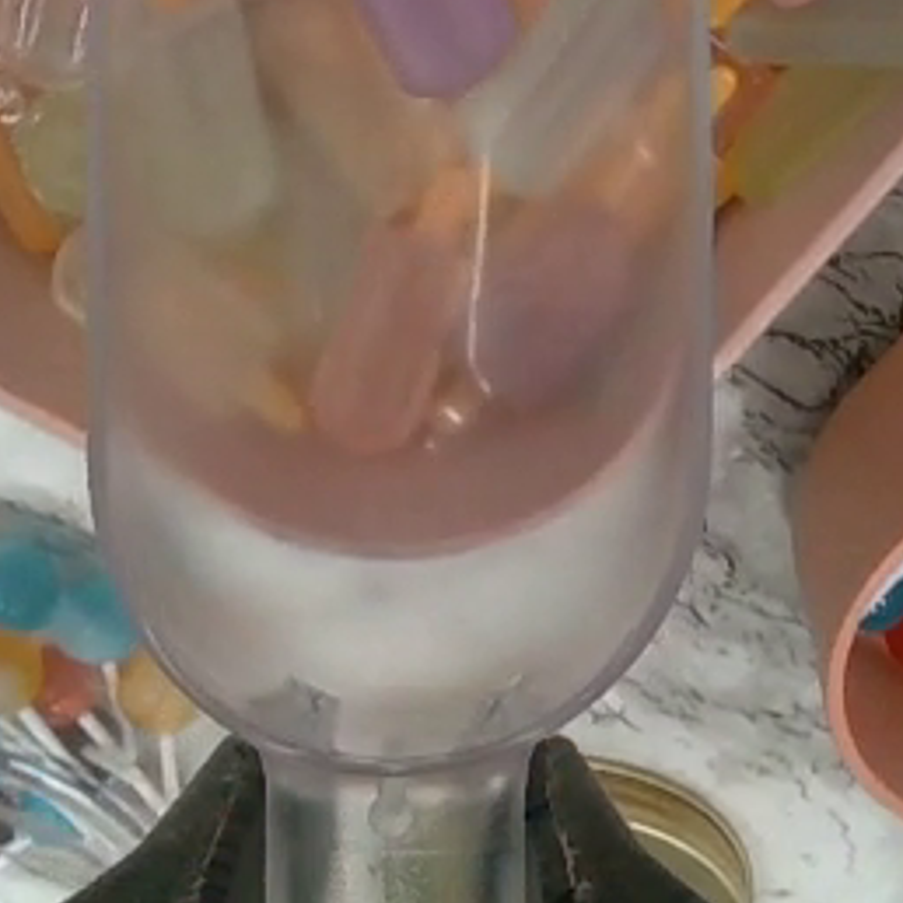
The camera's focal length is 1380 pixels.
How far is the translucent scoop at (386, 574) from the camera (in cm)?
13.4
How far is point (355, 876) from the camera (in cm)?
13.1
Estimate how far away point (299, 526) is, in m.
0.13
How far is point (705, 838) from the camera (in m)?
0.26
